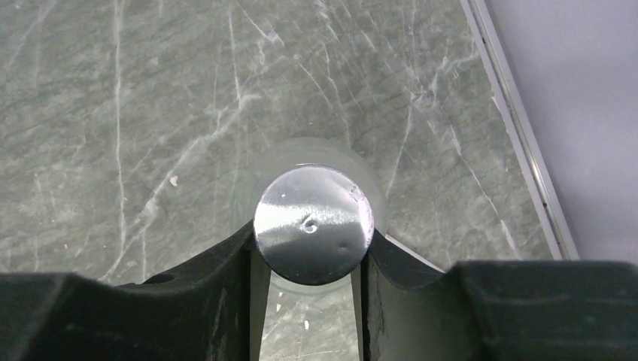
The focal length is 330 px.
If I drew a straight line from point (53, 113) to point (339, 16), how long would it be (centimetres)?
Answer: My estimate is 29.8 centimetres.
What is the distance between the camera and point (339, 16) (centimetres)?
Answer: Close to 33.9 centimetres.
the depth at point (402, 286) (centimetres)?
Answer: That's 6.5 centimetres.
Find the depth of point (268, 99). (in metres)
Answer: 0.327 metres or so.
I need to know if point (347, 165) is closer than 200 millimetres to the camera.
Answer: no
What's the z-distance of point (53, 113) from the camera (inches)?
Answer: It's about 12.3 inches away.
